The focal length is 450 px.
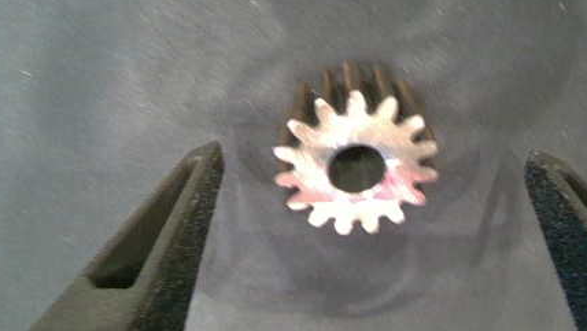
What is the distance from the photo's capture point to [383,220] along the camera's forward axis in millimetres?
151

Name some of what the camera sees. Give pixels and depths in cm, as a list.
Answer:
- smaller gear (355, 168): 11.4 cm

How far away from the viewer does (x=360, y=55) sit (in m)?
0.12

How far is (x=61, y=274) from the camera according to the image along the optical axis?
168mm

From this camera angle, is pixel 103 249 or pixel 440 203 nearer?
pixel 103 249

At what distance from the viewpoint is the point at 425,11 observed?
0.12 metres

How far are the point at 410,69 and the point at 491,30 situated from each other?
0.078ft

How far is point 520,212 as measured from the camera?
0.483 feet

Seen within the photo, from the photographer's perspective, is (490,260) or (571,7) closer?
(571,7)

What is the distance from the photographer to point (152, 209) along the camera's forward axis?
9.9cm

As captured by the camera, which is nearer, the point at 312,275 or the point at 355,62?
the point at 355,62

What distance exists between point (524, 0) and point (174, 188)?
4.00 inches

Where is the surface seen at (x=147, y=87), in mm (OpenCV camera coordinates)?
(-41, -22, 130)

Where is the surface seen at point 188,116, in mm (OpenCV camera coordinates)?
(-30, -14, 134)

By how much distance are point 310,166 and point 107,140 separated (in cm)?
6.8

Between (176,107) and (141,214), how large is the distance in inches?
1.79

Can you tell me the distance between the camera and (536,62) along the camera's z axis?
12.1cm

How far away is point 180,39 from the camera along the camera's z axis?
12.3 cm
